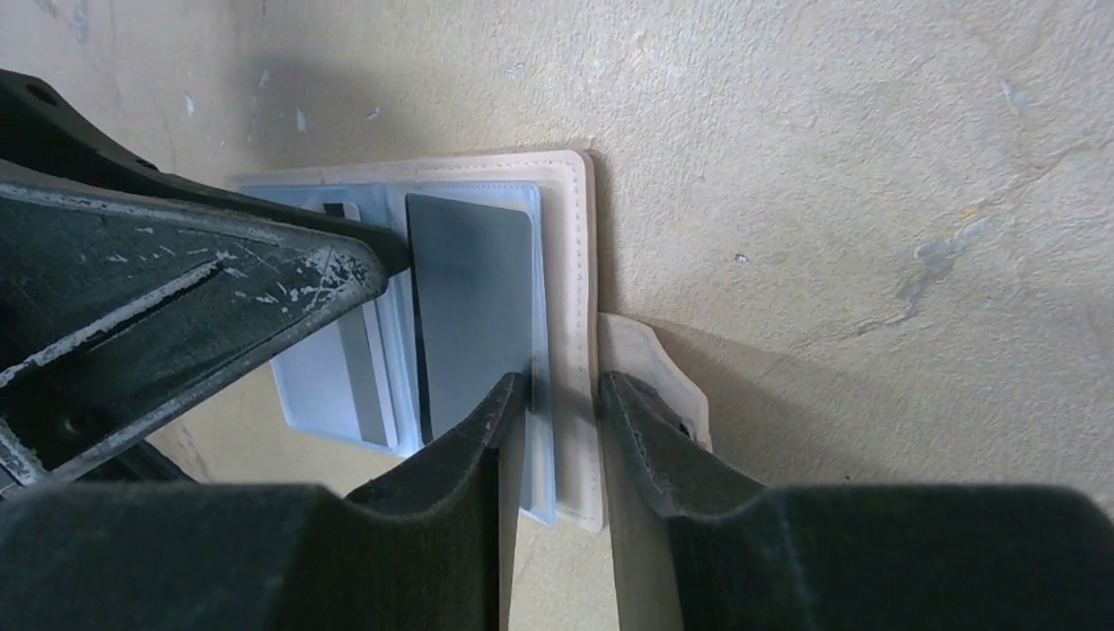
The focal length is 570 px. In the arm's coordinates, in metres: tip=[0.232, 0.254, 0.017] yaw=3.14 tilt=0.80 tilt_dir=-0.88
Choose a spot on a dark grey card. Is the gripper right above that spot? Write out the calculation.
Dark grey card: pixel (469, 237)
Where the gripper would land: (568, 379)
Offset right in the image ≈ -0.032 m
Offset up in the image ≈ 0.035 m
Image right, in the arm's axes = (cos(yaw), sin(yaw)) = (cos(3.14), sin(3.14)) = (-1.000, 0.002)
Image up, in the arm's axes = (-sin(yaw), cos(yaw)) = (-0.002, -1.000)
Move = offset right × image right + offset up × image up = -0.032 × (-1.000, 0.002) + 0.035 × (-0.002, -1.000) = (0.032, -0.035) m
New position = tip + move = (0.232, 0.254) + (0.032, -0.035) = (0.264, 0.219) m
Distance to move = √(0.032² + (-0.035)²) = 0.047 m
Lined up (within 0.02 m)? 0.047 ≥ 0.02, so no
